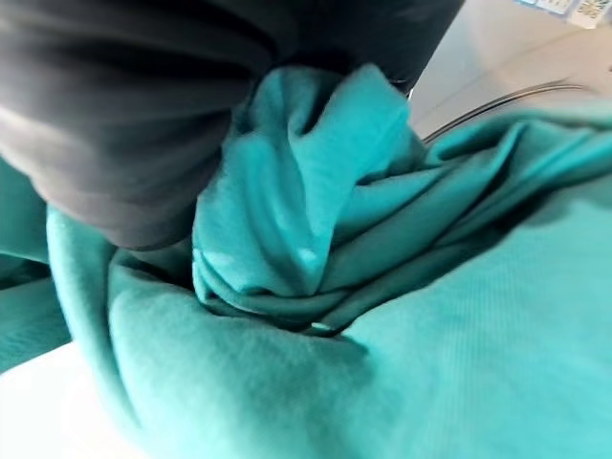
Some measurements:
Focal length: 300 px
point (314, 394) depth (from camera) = 0.074 m
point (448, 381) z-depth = 0.076 m
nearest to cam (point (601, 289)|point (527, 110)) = point (601, 289)
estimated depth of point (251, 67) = 0.062 m
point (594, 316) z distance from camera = 0.069 m
